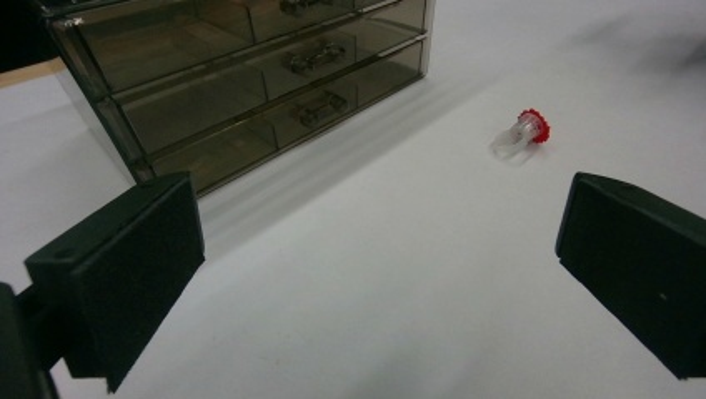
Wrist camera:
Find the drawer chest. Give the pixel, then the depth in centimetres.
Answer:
(252, 75), 19.5 cm
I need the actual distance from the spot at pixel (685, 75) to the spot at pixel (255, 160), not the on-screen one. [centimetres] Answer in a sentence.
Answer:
The actual distance between the spot at pixel (685, 75) and the spot at pixel (255, 160) is close to 35.2 cm.
